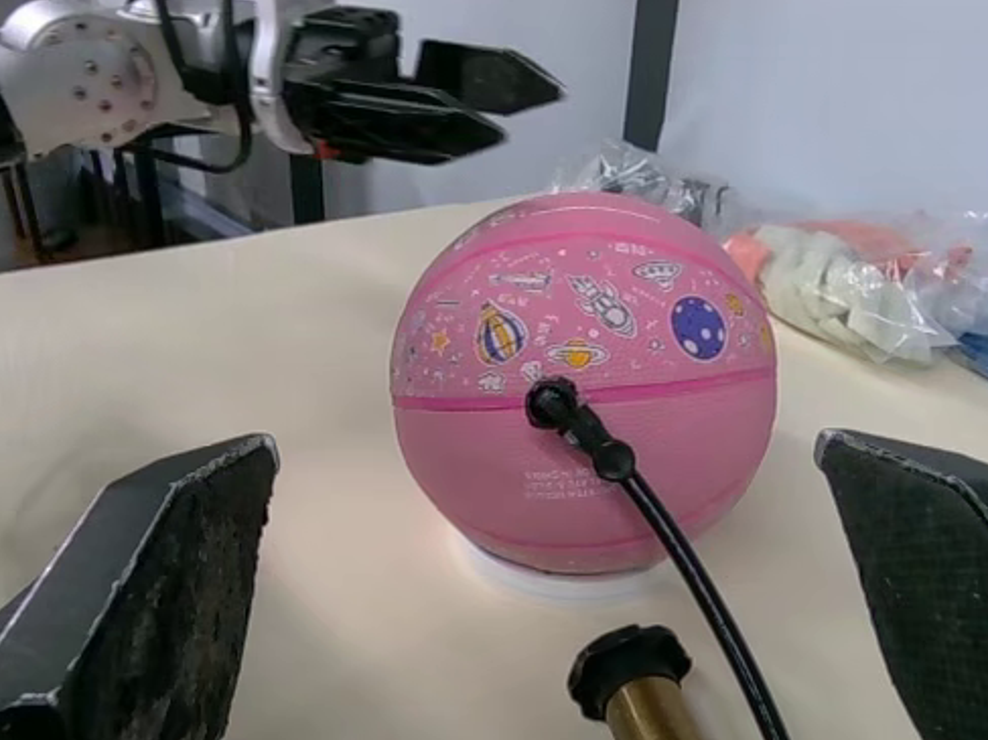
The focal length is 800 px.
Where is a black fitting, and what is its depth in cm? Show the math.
Position in the image: (636, 651)
Edges: (570, 693), (676, 641)
Apparent size = √((676 − 570)² + (693 − 641)²) = 118 px
Real size ≈ 4.3 cm
Distance = focal length × real size ÷ apparent size = 800 × 4.3 ÷ 118 = 29.2 cm
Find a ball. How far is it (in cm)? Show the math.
Position in the image: (599, 290)
Edges: (430, 496), (736, 268)
Apparent size = √((736 − 430)² + (496 − 268)²) = 382 px
Real size ≈ 15.7 cm
Distance = focal length × real size ÷ apparent size = 800 × 15.7 ÷ 382 = 32.9 cm
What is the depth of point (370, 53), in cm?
35.4
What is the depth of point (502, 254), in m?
0.32
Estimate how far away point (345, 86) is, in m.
0.34
